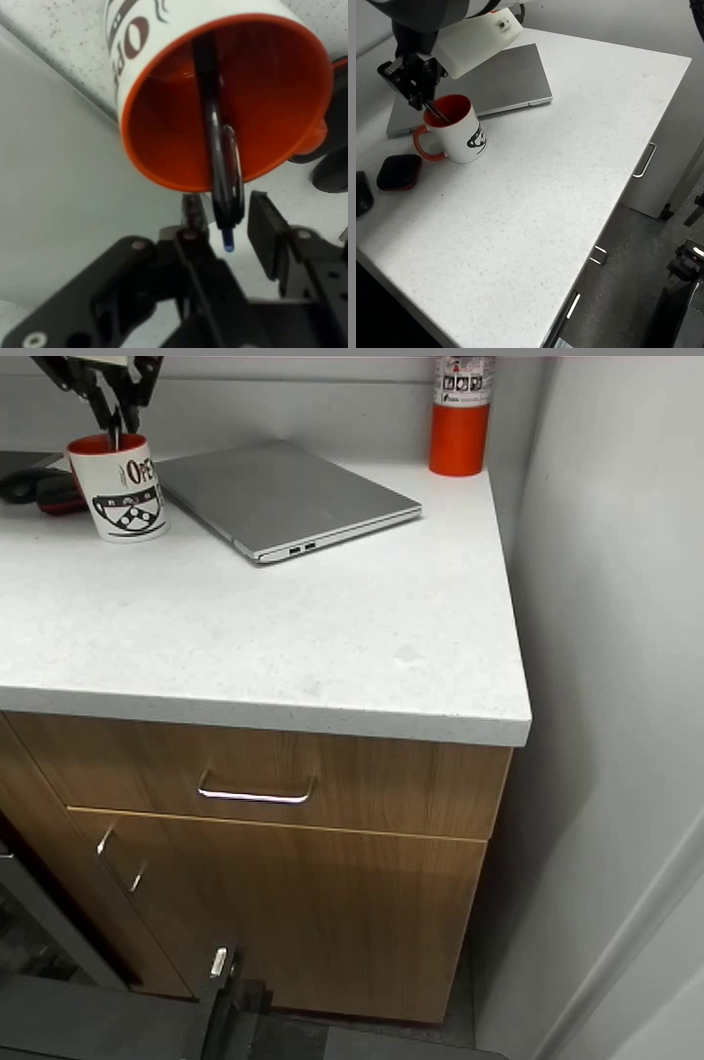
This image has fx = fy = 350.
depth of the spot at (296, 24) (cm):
11.4
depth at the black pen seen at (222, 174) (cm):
15.5
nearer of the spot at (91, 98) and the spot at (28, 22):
spot at (28, 22)
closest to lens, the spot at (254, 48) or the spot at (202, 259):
spot at (202, 259)
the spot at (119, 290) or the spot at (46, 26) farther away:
spot at (46, 26)
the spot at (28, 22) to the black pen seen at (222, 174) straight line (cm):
13.4
